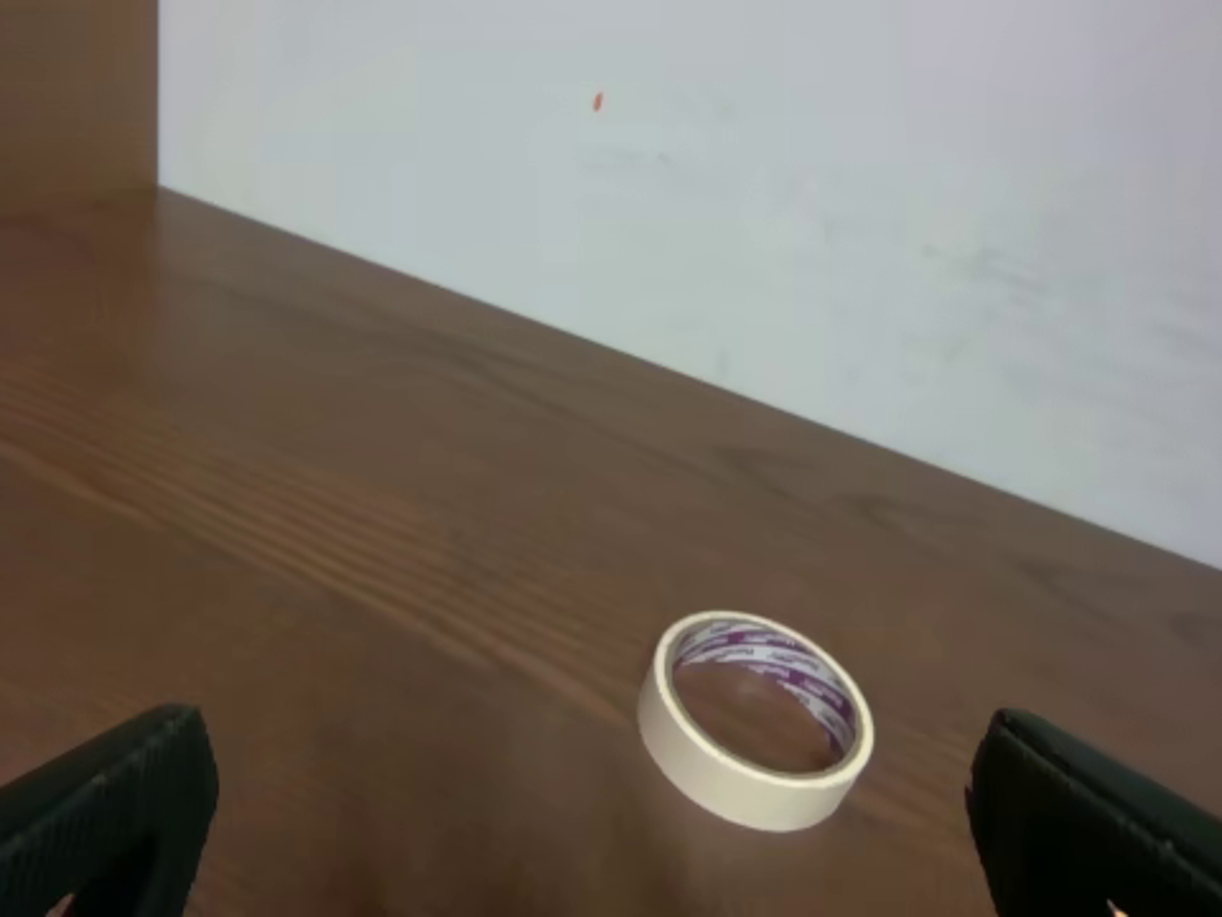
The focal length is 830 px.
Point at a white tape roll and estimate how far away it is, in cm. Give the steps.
Pixel: (775, 801)
Edge pixels: (655, 656), (850, 786)
Size in pixels = √((850 - 655)² + (786 - 656)²) = 234 px
Actual size ≈ 8.4 cm
Distance from the camera = focal length · actual size / size in pixels = 830 · 8.4 / 234 = 29.8 cm
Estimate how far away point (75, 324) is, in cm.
47.8
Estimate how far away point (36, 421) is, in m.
0.395
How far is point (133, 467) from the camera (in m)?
0.384
